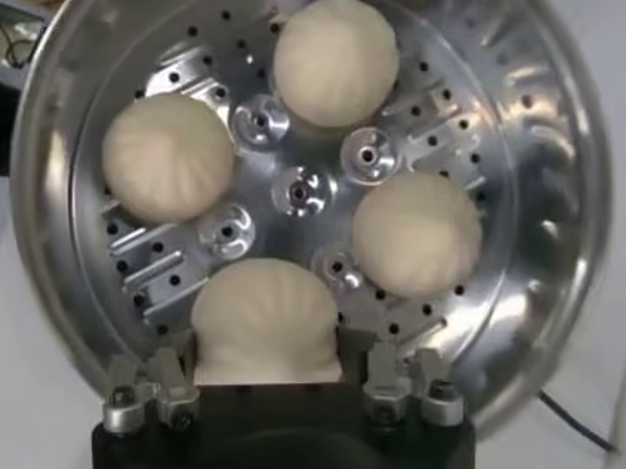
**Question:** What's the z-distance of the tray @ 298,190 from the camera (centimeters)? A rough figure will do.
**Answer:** Its depth is about 31 cm.

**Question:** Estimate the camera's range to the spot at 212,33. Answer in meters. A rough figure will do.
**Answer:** I'd estimate 0.31 m.

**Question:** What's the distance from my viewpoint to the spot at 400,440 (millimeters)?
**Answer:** About 143 mm from the camera.

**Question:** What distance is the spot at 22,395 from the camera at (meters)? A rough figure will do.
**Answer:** About 0.40 m.

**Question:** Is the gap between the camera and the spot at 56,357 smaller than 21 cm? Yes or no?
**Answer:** no

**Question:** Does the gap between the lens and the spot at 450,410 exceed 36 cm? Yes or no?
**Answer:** no

